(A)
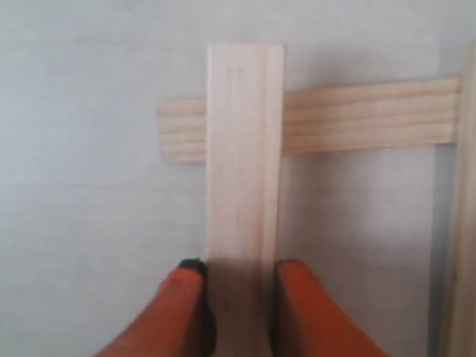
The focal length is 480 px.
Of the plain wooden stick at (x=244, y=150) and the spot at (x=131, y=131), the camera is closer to the plain wooden stick at (x=244, y=150).
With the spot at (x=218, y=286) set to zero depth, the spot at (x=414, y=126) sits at 2.1cm.
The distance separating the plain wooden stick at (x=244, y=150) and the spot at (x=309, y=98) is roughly 3.5cm.
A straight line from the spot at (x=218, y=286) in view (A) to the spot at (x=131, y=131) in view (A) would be 5.7cm long.
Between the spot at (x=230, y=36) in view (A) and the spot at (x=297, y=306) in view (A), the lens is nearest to the spot at (x=297, y=306) in view (A).
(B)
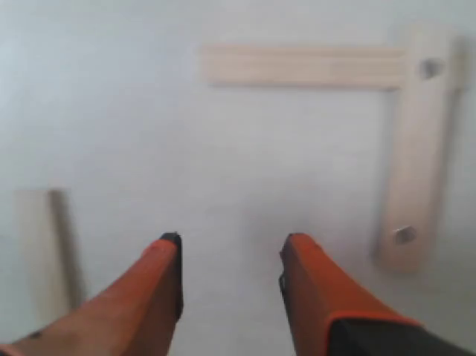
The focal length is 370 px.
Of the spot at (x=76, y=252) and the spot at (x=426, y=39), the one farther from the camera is the spot at (x=76, y=252).
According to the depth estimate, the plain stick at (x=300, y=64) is 15.2cm from the camera.
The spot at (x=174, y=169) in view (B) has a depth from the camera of 16.7cm.
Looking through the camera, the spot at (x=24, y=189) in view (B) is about 17.1cm away.
